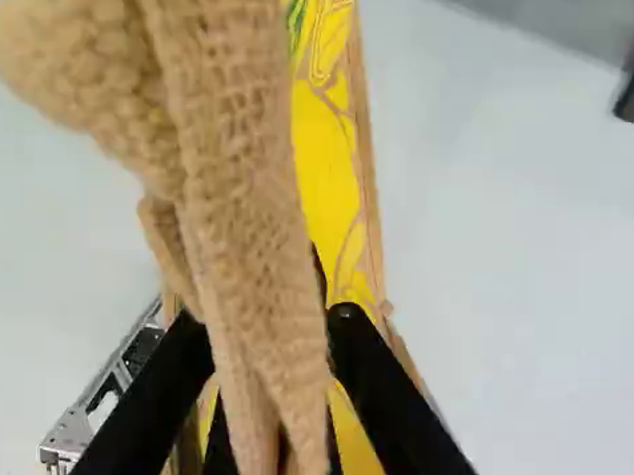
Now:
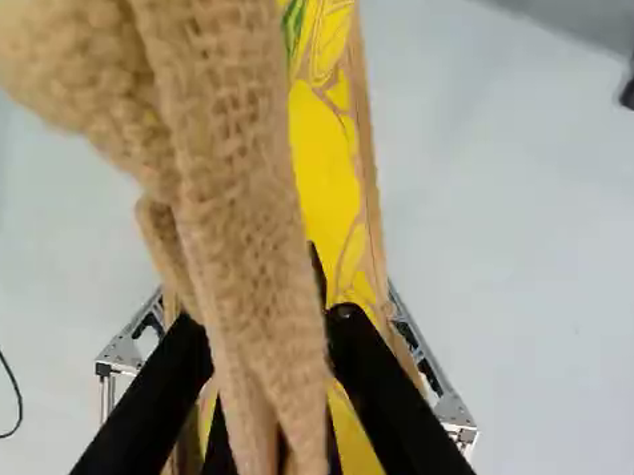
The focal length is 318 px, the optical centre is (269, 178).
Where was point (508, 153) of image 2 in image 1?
[501, 169]
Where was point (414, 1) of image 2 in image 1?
[399, 13]
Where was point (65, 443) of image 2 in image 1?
out of view
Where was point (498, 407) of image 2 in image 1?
[501, 435]
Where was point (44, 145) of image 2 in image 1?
[3, 172]
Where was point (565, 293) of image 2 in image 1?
[565, 312]
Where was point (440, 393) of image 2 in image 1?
hidden
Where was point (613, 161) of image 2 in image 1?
[608, 174]
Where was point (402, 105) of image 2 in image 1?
[391, 121]
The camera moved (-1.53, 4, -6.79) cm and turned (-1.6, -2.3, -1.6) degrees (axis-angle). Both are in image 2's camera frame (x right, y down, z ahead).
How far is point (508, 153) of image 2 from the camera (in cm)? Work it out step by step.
Match in image 1: (501, 169)
Lens distortion: small
With the camera's turn undone = (501, 169) rotated by (1.6, 2.3, 1.6) degrees = (522, 167)
Parallax in x = 522 - 508 = 14 px
Pixels from centre = 522 - 269 = 253 px
Depth = (focal length * move right - pixels from centre * move ahead) / parallax = (318 * (-1.53) - 253 * (-6.79)) / 14 = (-486.54 - (-1717.87)) / 14 = 1231.33 / 14 = 88.0 cm
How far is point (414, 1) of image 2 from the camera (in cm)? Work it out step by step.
Match in image 1: (399, 13)
Lens distortion: small
With the camera's turn undone = (399, 13) rotated by (1.6, 2.3, 1.6) degrees = (421, 2)
Parallax in x = 421 - 414 = 7 px, too small to triangulate
Depth by eye: about 83.3 cm
